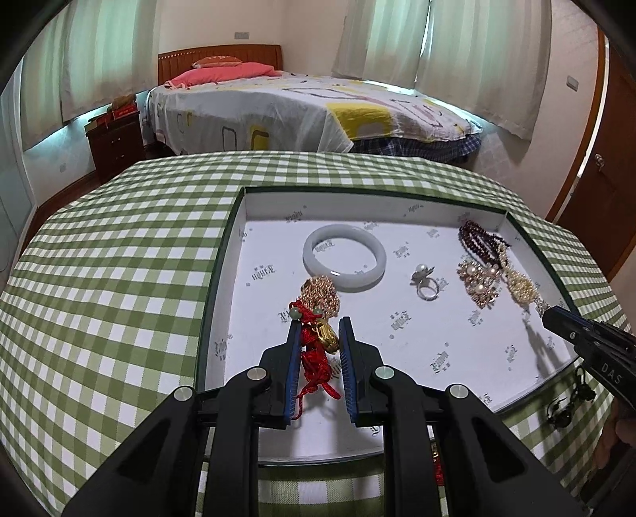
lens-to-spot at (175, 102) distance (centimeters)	92
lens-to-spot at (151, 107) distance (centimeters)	122
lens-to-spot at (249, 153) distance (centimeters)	41
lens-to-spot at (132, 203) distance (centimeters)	24
